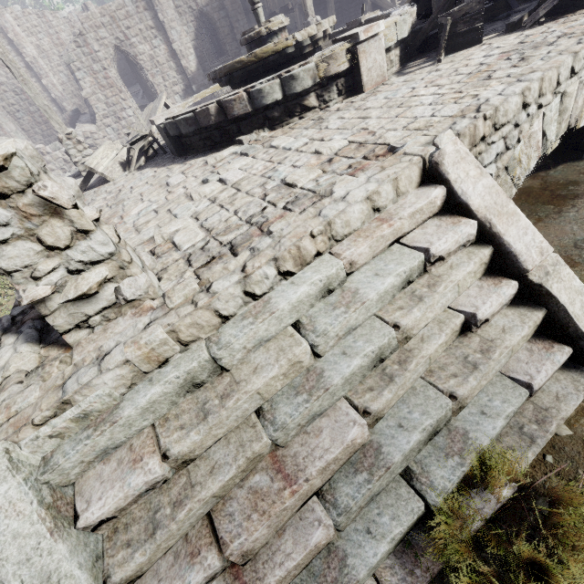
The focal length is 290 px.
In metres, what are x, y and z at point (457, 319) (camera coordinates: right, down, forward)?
(1.26, 0.21, 2.23)

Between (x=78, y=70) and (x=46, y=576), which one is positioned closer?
(x=46, y=576)

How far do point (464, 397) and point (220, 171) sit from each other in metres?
4.07

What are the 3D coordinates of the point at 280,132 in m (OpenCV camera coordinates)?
(-0.19, -2.63, 4.83)

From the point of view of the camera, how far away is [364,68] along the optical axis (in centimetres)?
480

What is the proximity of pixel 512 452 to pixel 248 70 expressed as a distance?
7.31 meters

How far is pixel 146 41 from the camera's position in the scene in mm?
20578

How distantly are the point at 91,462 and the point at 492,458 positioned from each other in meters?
2.55

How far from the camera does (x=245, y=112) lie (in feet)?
16.2

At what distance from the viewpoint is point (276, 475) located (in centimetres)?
185

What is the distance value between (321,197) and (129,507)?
263cm

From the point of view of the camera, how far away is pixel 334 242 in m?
2.22

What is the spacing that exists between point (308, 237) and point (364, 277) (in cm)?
53

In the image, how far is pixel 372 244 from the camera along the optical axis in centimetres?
220

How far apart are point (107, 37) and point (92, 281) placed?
2668 centimetres

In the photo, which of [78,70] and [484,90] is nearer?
[484,90]

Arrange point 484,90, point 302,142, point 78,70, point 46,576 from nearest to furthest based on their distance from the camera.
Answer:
point 46,576
point 484,90
point 302,142
point 78,70

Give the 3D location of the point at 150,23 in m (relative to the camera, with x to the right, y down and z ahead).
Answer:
(-9.86, -18.67, 20.28)

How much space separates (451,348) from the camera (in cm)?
231

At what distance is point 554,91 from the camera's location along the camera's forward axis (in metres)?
2.92

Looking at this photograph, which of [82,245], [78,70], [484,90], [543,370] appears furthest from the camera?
[78,70]

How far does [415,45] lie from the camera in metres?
5.50

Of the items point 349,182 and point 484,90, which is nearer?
point 349,182
